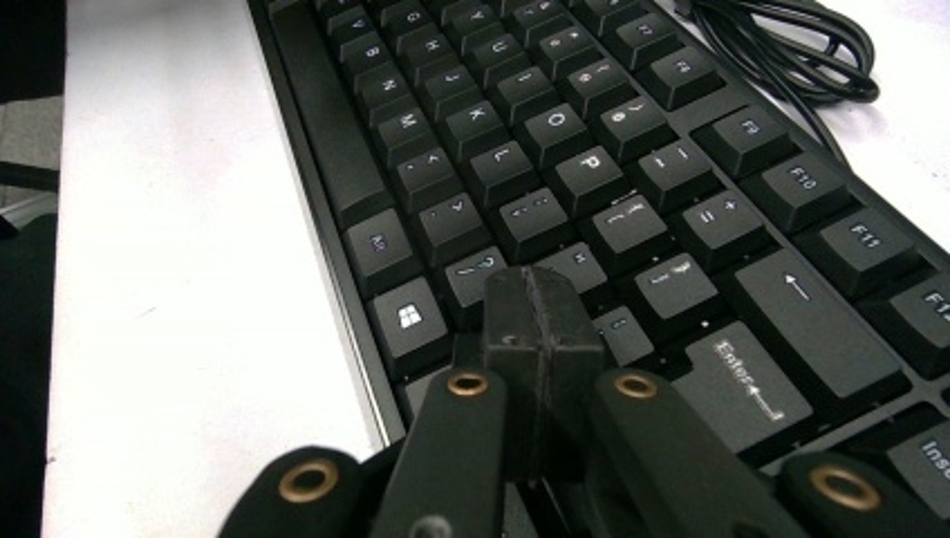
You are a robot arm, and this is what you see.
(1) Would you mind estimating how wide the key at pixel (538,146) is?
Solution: 17mm
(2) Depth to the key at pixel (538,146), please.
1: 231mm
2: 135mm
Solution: 2: 135mm
